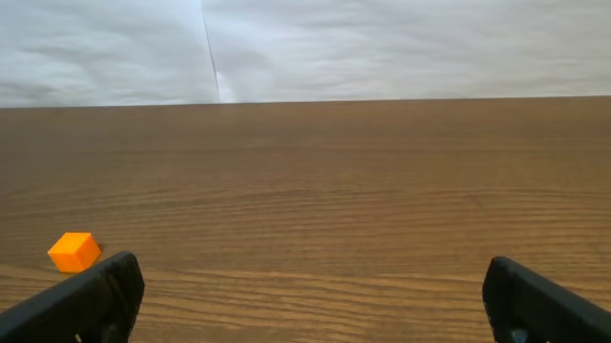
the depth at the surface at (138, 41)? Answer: 0.603 m
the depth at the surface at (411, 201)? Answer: 0.388 m
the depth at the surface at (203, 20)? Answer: 0.571 m
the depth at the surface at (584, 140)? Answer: 0.469 m
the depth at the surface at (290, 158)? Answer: 0.479 m
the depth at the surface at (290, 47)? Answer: 0.581 m
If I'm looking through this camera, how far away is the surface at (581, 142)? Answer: 0.464 m
